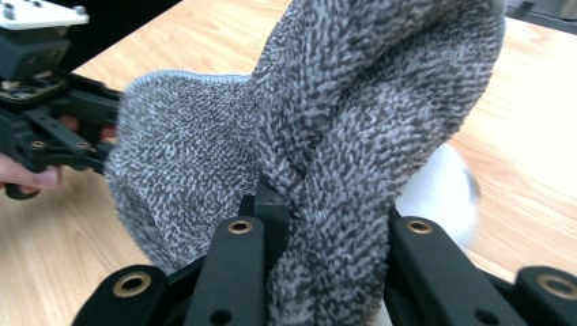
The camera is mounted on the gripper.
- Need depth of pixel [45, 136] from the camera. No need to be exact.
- Roughly 192 millimeters.
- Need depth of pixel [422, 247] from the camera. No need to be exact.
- Roughly 65 millimeters.
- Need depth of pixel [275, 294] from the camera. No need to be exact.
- Roughly 71 millimeters.
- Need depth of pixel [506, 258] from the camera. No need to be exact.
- Roughly 198 millimeters.
